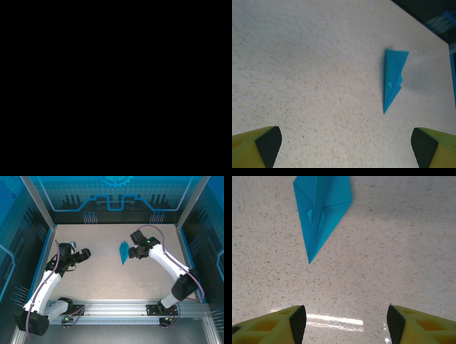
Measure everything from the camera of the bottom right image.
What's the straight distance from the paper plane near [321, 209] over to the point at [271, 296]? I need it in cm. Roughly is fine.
I get 19cm.

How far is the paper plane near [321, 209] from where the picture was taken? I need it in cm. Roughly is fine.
The depth is 25cm.

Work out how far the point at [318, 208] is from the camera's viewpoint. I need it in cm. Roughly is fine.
24cm or so.

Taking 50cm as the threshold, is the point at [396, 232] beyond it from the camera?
no

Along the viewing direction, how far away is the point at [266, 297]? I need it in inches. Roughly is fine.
It's 11in away.

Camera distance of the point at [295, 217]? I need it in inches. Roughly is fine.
Maybe 10in.

